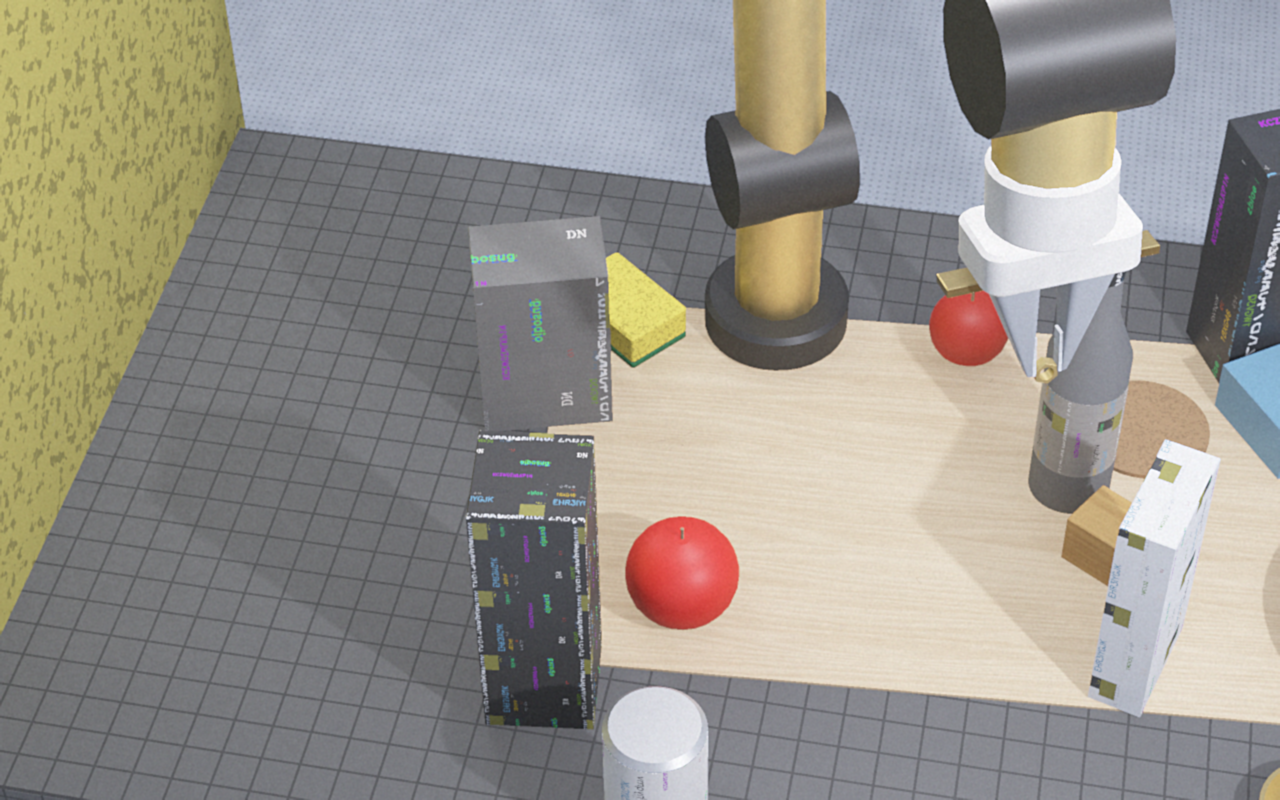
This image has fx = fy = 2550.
If you measured from the camera, would the sponge @ [640, 314] or point [614, 775] be closer?
=> point [614, 775]
Is the gap between the camera and point [882, 65] smaller than 9 m? Answer yes or no.
=> Yes
What's the z-distance of the box @ [542, 323] from the camera? I need it in meters. Round it.
=> 1.8
Range to point [602, 364]? I need it in meters. Round it.
=> 1.9
which is nearer, point [237, 89] or point [73, 364]
=> point [73, 364]
